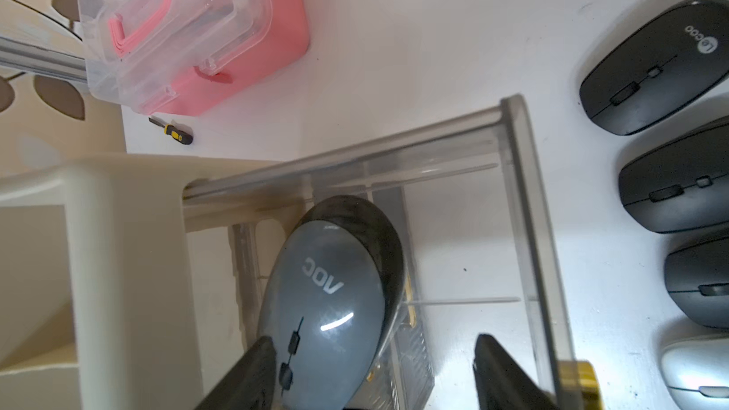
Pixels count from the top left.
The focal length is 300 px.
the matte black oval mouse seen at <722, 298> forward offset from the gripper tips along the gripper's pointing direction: 8 cm
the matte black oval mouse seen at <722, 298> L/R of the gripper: right
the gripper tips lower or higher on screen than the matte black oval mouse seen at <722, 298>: lower
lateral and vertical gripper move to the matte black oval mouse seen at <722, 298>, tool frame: right: 22 cm and down: 6 cm
